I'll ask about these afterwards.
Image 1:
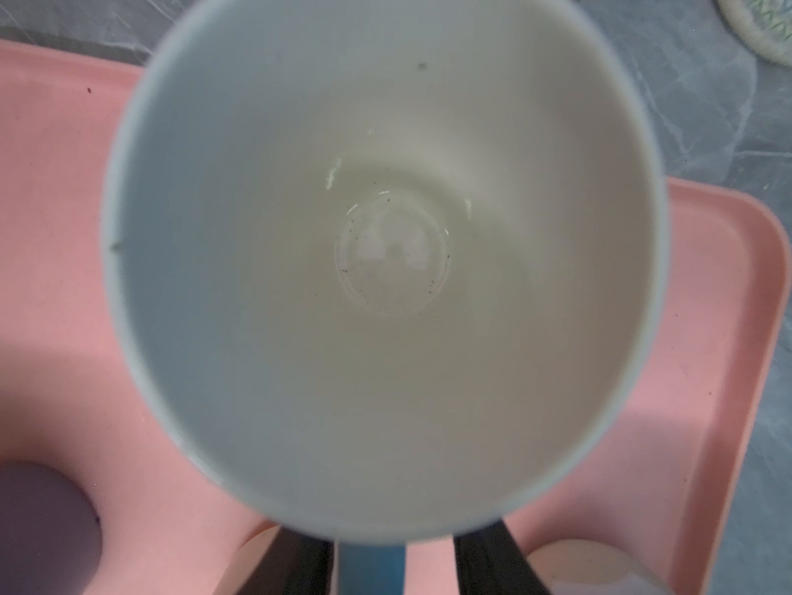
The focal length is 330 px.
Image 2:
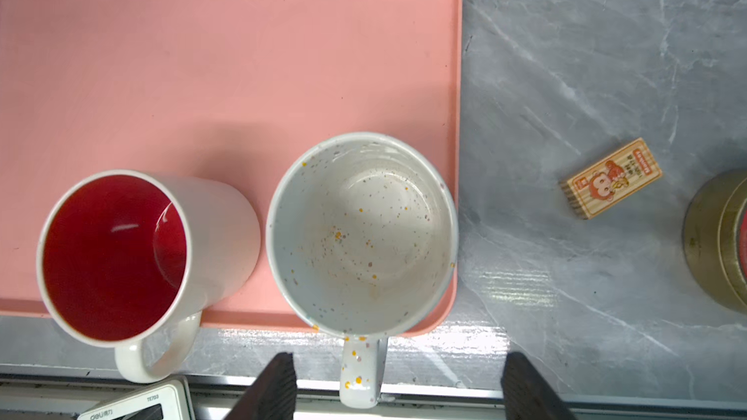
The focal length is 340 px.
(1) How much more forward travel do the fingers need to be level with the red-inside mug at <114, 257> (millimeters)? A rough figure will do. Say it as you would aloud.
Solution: One hundred eight millimetres.
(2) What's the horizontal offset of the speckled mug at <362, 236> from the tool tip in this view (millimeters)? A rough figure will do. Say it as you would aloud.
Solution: Left: twenty-eight millimetres.
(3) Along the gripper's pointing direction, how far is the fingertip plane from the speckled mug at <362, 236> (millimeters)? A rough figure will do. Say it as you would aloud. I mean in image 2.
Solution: One hundred thirty-seven millimetres.
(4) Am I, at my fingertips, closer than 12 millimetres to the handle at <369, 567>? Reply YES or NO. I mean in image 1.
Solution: NO.
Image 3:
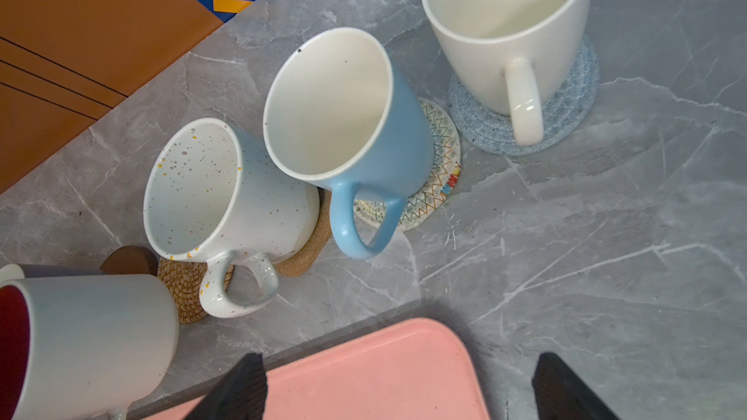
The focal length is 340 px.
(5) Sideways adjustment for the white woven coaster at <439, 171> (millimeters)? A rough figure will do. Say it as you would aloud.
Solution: Right: twenty-nine millimetres.
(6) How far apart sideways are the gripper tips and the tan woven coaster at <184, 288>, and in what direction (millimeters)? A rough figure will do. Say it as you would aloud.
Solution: Left: two hundred sixteen millimetres.
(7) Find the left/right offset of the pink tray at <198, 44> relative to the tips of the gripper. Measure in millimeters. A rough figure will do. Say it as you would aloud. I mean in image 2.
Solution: Left: one hundred sixty millimetres.
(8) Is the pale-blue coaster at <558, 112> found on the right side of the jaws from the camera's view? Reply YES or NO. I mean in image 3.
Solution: YES.
